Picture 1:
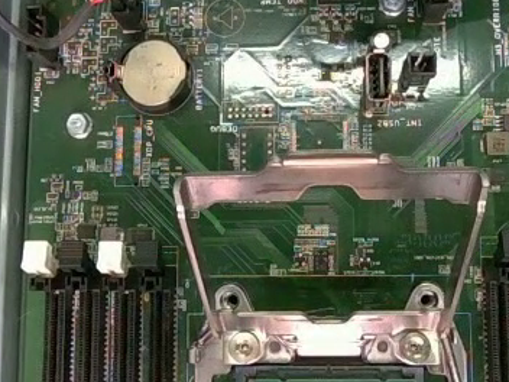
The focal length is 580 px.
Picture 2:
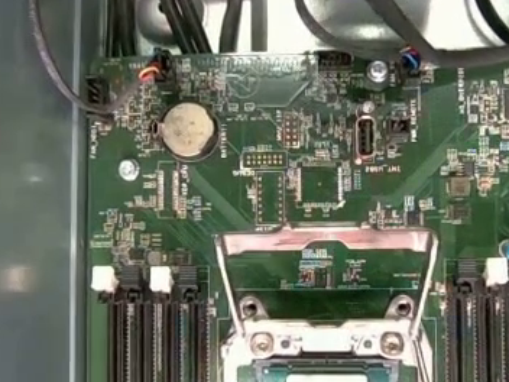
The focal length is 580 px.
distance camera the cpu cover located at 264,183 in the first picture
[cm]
11.1
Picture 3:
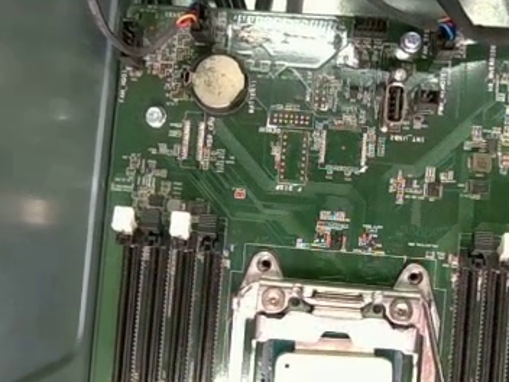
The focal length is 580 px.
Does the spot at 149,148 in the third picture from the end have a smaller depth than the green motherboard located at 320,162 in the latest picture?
yes
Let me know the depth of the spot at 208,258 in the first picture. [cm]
16.7
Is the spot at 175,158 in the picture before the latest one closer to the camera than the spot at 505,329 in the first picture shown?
no
